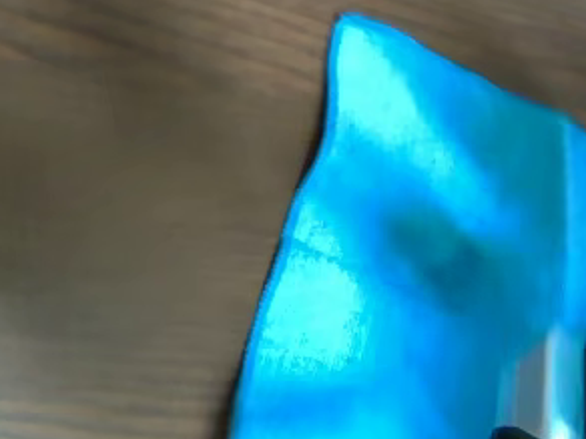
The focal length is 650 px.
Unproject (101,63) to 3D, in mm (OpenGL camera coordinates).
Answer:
(-95, 77, -312)

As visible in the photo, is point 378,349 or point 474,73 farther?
point 474,73

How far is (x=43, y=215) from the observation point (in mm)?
286

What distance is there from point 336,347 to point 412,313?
52 millimetres

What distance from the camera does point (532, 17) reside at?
1.519 feet

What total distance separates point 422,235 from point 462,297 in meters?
0.043

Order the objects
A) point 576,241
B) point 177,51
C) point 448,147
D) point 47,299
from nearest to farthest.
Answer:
1. point 47,299
2. point 177,51
3. point 448,147
4. point 576,241

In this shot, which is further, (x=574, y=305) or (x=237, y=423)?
(x=574, y=305)

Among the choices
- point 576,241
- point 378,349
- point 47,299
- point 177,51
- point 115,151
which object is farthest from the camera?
point 576,241

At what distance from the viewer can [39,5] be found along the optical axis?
30.1 centimetres

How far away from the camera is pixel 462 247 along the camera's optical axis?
0.401 metres

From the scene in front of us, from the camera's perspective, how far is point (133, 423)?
0.292 m

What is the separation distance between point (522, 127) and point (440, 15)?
8.7 centimetres

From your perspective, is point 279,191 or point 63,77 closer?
point 63,77

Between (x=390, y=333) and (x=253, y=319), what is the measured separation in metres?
0.080

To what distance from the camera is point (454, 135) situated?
41.1 cm

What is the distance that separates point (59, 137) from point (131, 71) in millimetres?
52

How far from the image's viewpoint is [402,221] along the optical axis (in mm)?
382

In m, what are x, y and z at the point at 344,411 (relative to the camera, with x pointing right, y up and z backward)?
(0.025, -0.099, -0.343)

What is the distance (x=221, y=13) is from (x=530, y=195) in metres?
0.222

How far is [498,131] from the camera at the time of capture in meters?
0.430

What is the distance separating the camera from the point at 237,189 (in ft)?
1.108

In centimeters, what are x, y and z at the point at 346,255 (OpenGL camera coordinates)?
(2.7, -2.0, -36.1)
